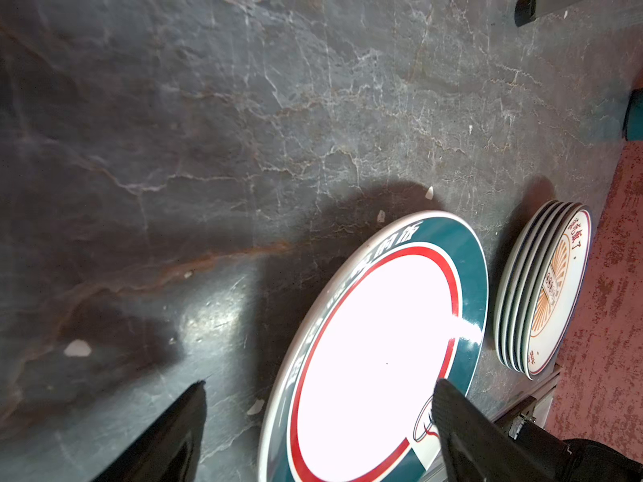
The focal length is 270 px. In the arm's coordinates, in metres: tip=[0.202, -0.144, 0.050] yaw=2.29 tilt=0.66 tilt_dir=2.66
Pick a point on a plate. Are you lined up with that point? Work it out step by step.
Plate: pixel (391, 330)
Going straight down, the gripper lands at: (288, 367)
Offset right in the image ≈ 0.085 m
Offset up in the image ≈ -0.024 m (as if seen from straight overhead; perspective puts the point's pixel above the landing spot)
Image right, in the arm's axes = (cos(yaw), sin(yaw)) = (cos(2.29), sin(2.29)) = (-0.659, 0.752)
Image up, in the arm's axes = (-sin(yaw), cos(yaw)) = (-0.752, -0.659)
Move = offset right × image right + offset up × image up = 0.085 × (-0.659, 0.752) + (-0.024) × (-0.752, -0.659) = (-0.038, 0.080) m
Goal = tip + move = (0.202, -0.144) + (-0.038, 0.080) = (0.164, -0.064) m
Distance to move = √((-0.038)² + 0.080²) = 0.089 m
Lined up (within 0.02 m)? 0.089 ≥ 0.02, so no
